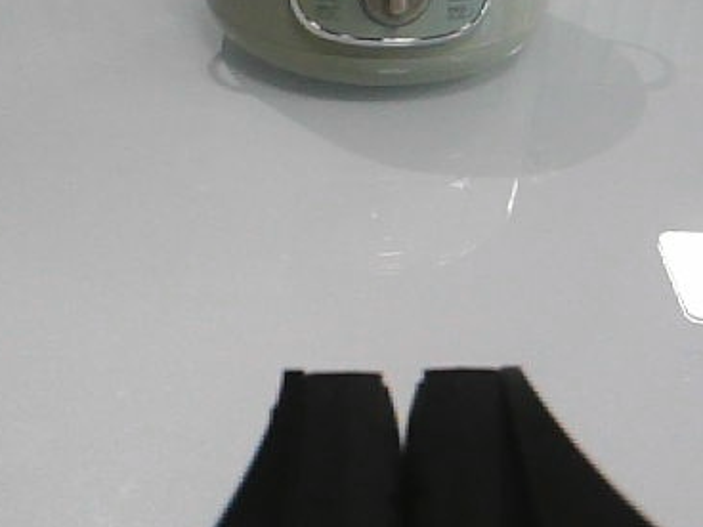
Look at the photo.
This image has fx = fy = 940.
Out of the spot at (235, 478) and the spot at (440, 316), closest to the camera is the spot at (235, 478).
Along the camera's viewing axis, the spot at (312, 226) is 0.502 metres out.
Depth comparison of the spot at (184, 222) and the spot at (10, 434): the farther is the spot at (184, 222).
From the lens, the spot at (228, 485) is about 0.376 metres away.
